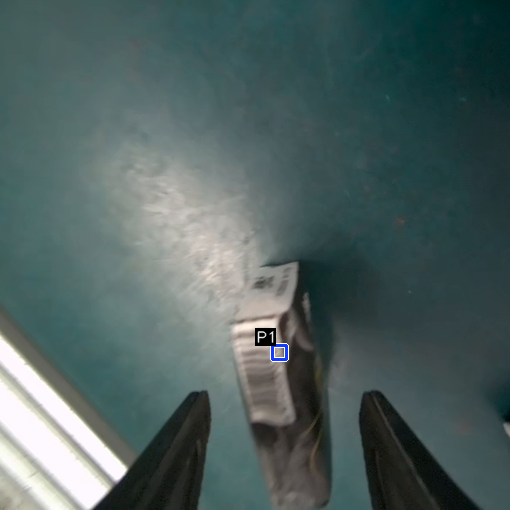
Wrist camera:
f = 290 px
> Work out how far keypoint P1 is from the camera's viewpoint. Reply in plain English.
From where the picture was taken, keypoint P1 is about 8.0 centimeters away.
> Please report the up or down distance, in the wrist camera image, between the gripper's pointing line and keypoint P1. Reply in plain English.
Looking through the wrist camera, the vertical separation between the gripper's forward line and keypoint P1 is 2.9 centimeters up.
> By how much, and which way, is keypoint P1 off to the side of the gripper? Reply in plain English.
The left/right gap between the gripper fingers and keypoint P1 measures 0.2 centimeters to the right.
